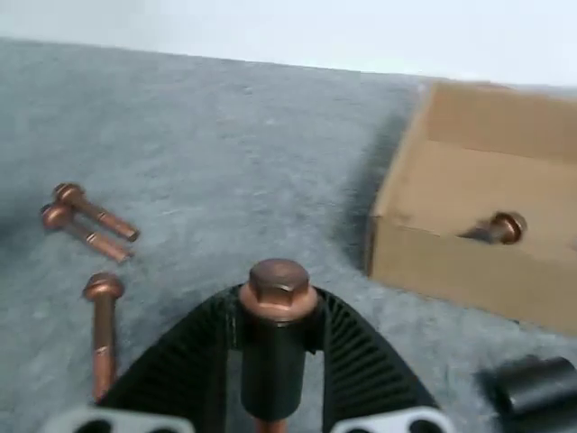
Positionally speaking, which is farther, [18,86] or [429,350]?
[18,86]

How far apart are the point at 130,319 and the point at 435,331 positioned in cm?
15.9

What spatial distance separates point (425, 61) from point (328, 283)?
287 millimetres

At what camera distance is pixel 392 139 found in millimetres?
335

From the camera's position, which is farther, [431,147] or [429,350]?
[431,147]

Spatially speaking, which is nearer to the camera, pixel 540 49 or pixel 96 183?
pixel 96 183

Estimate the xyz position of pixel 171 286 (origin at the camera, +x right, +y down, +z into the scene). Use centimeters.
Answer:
(-7.3, 4.0, 23.1)

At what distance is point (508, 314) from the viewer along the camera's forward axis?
0.208 metres

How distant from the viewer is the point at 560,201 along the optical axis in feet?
0.888

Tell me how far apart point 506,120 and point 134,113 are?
0.320m

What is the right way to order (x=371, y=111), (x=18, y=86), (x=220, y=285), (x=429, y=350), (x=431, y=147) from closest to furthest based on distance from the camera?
(x=429, y=350), (x=220, y=285), (x=431, y=147), (x=371, y=111), (x=18, y=86)

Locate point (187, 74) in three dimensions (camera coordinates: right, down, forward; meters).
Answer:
(-0.124, -0.156, 0.446)

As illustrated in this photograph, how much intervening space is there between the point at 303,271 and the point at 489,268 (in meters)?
0.118

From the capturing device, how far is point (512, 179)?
29.0 cm

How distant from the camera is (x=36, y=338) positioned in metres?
0.210

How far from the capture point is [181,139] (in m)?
0.347

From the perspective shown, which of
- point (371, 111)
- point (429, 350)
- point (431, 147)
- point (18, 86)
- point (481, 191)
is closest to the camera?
point (429, 350)

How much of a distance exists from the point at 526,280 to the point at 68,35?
0.578 m

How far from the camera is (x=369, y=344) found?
9.9cm

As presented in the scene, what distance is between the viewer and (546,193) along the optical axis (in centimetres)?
27.7

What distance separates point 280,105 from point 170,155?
0.388 feet

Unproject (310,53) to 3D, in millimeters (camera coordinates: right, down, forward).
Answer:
(11, -176, 439)

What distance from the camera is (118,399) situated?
0.076 meters
